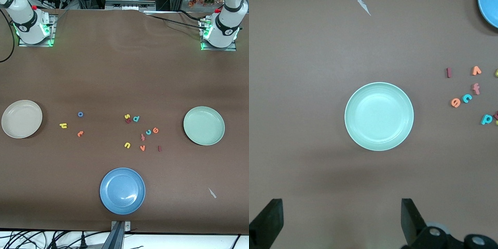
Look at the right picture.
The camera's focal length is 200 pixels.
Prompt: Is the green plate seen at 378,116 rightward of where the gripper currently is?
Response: yes

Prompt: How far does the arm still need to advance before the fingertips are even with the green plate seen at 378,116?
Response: 43.2 cm

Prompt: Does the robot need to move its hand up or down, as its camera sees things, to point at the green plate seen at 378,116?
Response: up

